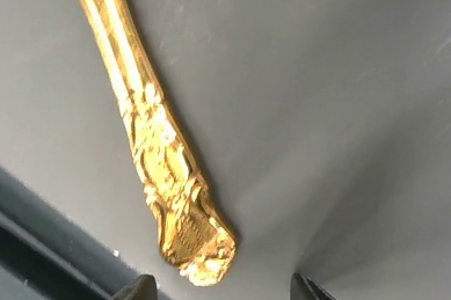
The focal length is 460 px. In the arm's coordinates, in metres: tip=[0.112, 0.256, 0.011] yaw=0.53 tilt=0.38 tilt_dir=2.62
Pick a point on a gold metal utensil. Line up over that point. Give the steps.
Gold metal utensil: at (194, 236)
Where the gripper would land: (224, 275)
Error right in the picture ≈ -0.009 m
Error up in the picture ≈ 0.016 m
Picture right, in the arm's axes = (cos(yaw), sin(yaw)) = (cos(0.53), sin(0.53)) = (0.863, 0.506)
Picture up, in the arm's axes = (-sin(yaw), cos(yaw)) = (-0.506, 0.863)
Move = error right · picture right + error up · picture up = -0.009 · (0.863, 0.506) + 0.016 · (-0.506, 0.863) = (-0.016, 0.009) m
Goal = tip + move = (0.112, 0.256) + (-0.016, 0.009) = (0.096, 0.265) m
Distance to move = √((-0.016)² + 0.009²) = 0.018 m
Already lined up (within 0.02 m)? 0.018 < 0.02, so yes
